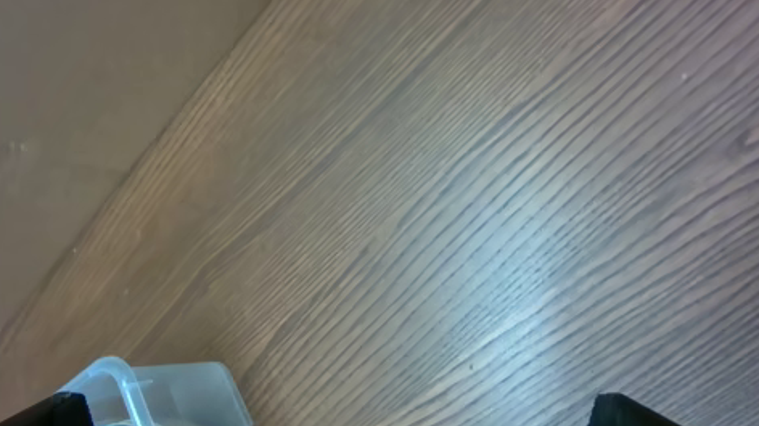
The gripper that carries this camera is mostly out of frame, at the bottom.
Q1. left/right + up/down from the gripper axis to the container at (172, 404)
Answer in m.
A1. Left by 0.141 m, down by 0.256 m

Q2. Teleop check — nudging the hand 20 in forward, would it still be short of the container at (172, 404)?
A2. No

